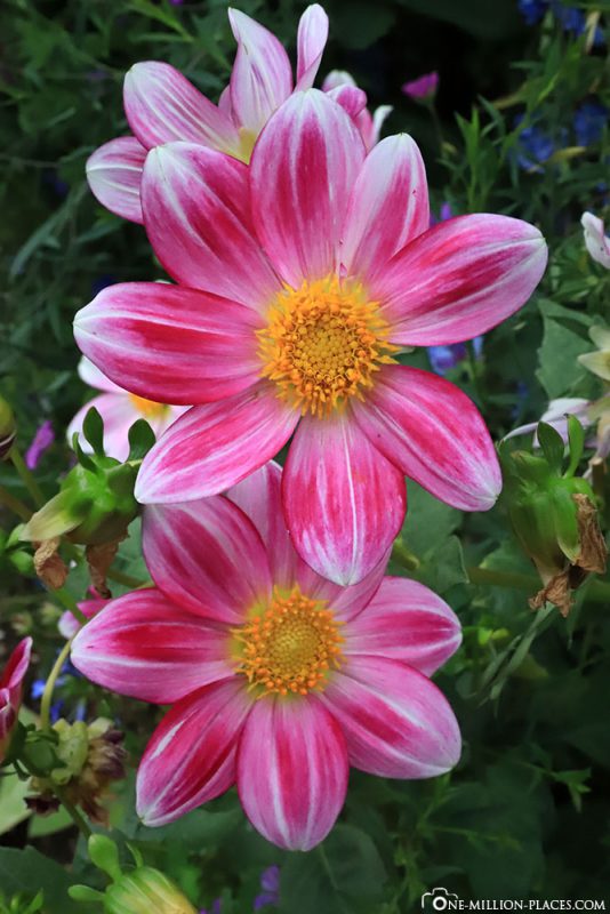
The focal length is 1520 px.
To pick up the striped petal @ x=305, y=185, how wide is it across? Answer in a sentence. The striped petal @ x=305, y=185 measures 1.8 cm across.
Verify: width of the flower disc floret @ x=323, y=344 > 4 cm? No.
Can u tell how long the striped petal @ x=305, y=185 is
Answer in a sentence. Judging from the image, the striped petal @ x=305, y=185 is about 3.5 cm long.
Depth reading at the flower disc floret @ x=323, y=344? Answer in a sentence. The flower disc floret @ x=323, y=344 has a depth from the camera of 28.4 cm.
